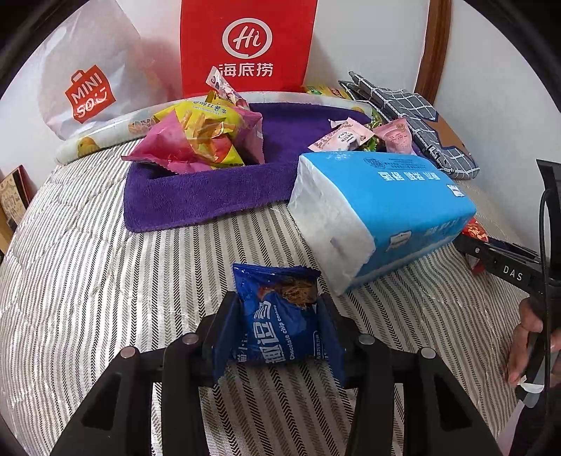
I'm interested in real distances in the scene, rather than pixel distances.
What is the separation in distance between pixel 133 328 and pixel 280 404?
0.10m

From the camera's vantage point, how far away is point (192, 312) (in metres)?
0.12

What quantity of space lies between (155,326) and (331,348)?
101mm

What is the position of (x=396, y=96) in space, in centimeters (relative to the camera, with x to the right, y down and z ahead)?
(31.3, -38.7, 40.1)

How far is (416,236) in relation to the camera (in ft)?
0.35

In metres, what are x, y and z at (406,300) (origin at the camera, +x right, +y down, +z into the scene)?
(0.095, 0.041, 0.134)

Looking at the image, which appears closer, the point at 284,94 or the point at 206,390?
the point at 206,390

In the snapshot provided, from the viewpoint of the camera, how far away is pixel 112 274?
12.6 cm

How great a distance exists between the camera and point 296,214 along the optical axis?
0.555ft

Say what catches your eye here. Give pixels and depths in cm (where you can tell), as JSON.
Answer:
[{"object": "bed", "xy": [88, 267]}, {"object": "blue tissue pack", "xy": [382, 207], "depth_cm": 10.6}, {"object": "red paper bag", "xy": [246, 45]}, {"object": "blue cookie packet", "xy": [280, 315], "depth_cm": 10.5}, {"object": "purple towel", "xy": [210, 189], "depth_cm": 15.0}, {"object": "white plastic bag", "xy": [88, 84]}]

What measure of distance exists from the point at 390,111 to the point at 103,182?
48.0cm

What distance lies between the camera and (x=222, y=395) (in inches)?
3.49

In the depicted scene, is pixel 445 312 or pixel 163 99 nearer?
pixel 445 312

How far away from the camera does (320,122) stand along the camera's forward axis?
0.32m

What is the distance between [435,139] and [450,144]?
0.176 ft

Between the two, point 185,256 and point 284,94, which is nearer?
point 185,256

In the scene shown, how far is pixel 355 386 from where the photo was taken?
0.06m

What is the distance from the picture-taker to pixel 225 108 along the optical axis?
14.1cm
